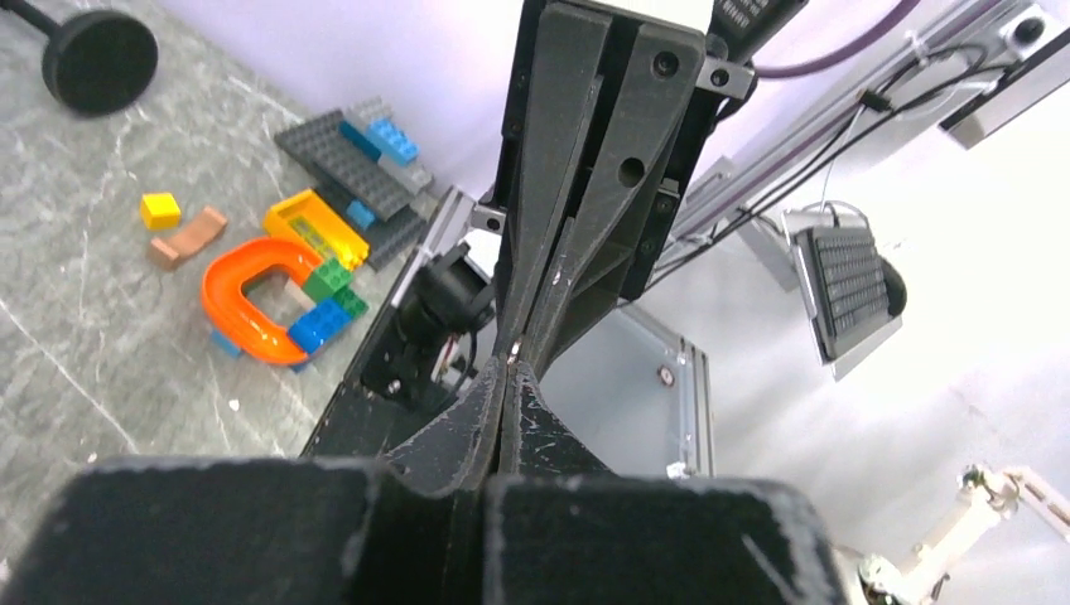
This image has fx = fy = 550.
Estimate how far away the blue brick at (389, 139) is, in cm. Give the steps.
Real size ≈ 6.8 cm
Edges: (372, 122), (411, 161)
Apparent size = √((411 - 372)² + (161 - 122)²) = 55 px
Distance = focal length · real size / apparent size = 550 · 6.8 / 55 = 68.0 cm
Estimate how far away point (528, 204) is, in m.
0.171
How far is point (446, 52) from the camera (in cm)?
71.1
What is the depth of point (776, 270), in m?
0.797
